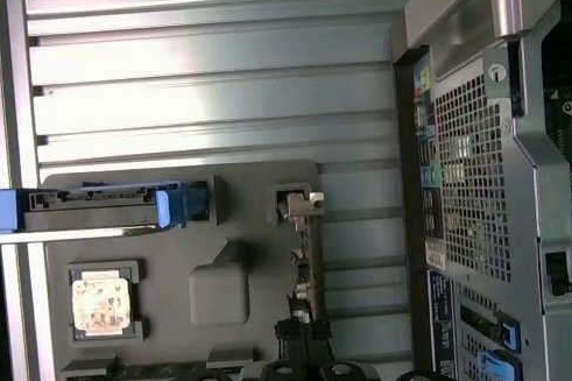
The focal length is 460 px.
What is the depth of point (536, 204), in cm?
20.5
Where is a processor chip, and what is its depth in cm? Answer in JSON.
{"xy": [100, 295], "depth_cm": 34.8}
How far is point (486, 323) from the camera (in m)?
0.305
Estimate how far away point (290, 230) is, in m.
0.368
